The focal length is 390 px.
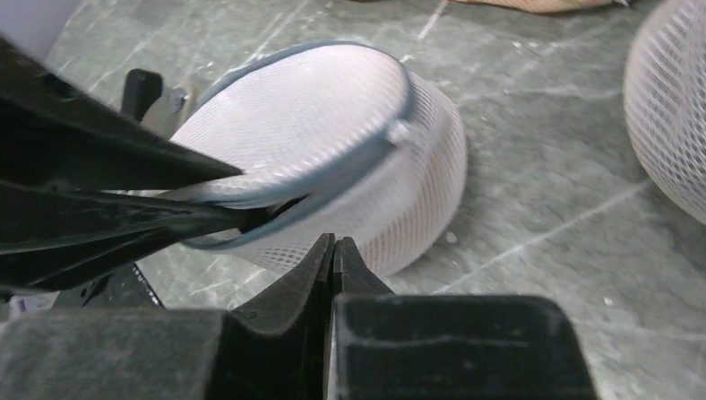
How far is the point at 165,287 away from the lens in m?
0.379

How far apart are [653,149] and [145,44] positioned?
511mm

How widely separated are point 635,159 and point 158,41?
19.16 inches

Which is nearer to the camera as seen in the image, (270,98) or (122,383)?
(122,383)

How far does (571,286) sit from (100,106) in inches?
10.10

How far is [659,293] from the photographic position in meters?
0.217

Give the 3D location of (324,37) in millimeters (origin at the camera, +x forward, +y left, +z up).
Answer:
(349, 26, 147)

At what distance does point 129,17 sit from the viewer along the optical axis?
1.603 feet

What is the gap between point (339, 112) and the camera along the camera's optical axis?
0.183 meters

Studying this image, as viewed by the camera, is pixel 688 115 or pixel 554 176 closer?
pixel 688 115

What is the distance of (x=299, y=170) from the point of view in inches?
6.30

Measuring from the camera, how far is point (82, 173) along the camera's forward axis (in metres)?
0.141

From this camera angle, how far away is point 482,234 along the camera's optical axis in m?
0.263

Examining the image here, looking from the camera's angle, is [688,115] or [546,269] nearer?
[688,115]

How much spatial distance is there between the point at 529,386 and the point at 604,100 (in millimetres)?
273

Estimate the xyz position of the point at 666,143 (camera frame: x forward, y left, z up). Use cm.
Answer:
(18.3, -14.9, 2.7)

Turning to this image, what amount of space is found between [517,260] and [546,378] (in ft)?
0.790

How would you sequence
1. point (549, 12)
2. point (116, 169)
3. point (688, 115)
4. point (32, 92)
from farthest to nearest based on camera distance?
1. point (549, 12)
2. point (688, 115)
3. point (116, 169)
4. point (32, 92)

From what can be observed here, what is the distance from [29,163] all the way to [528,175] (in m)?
0.259

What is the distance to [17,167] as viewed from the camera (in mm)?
129

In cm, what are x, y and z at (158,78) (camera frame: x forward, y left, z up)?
(37.4, 19.0, 11.8)

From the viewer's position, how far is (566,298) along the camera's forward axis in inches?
9.28

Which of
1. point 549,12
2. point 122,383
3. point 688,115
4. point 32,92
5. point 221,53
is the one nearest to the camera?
point 122,383
